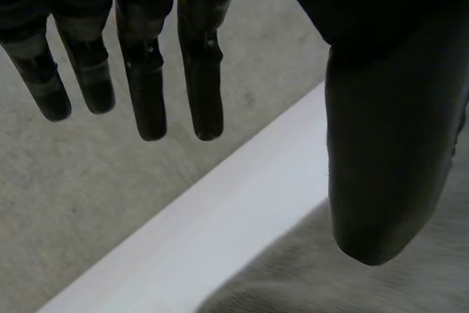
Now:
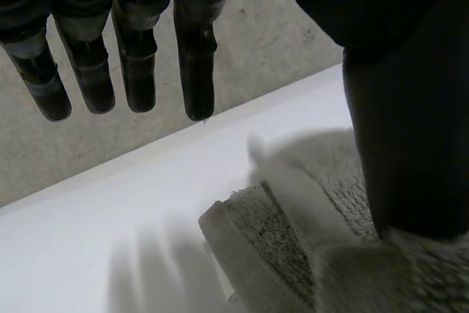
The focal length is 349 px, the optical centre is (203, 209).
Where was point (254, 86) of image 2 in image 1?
[215, 153]
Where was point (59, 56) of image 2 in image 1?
[28, 173]
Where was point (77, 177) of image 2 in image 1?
[73, 288]
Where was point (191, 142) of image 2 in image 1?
[187, 223]
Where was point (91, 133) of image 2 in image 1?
[76, 239]
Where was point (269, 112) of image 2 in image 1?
[248, 176]
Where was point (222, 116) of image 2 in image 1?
[198, 188]
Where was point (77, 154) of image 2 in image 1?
[66, 264]
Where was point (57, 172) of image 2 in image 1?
[48, 288]
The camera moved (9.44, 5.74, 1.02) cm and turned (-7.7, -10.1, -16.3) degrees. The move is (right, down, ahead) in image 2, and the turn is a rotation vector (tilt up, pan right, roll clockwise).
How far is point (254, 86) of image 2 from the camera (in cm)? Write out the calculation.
Match in image 1: (215, 153)
Lens distortion: small
With the camera's turn undone = (215, 153) rotated by (7.7, 10.1, 16.3) degrees = (301, 117)
Shift in x = 301 - 254 = 47 px
Pixels from centre = 301 - 203 = 98 px
Depth = (focal length * move right - pixels from centre * move ahead) / shift = (349 * 9.44 - 98 * 1.02) / 47 = (3294.56 - 99.96) / 47 = 3194.6 / 47 = 68.0 cm
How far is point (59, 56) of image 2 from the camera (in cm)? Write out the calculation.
Match in image 1: (28, 173)
Lens distortion: small
With the camera's turn undone = (28, 173) rotated by (7.7, 10.1, 16.3) degrees = (117, 91)
Shift in x = 117 - 59 = 58 px
Pixels from centre = 117 - 203 = -86 px
Depth = (focal length * move right - pixels from centre * move ahead) / shift = (349 * 9.44 - (-86) * 1.02) / 58 = (3294.56 - (-87.72)) / 58 = 3382.28 / 58 = 58.3 cm
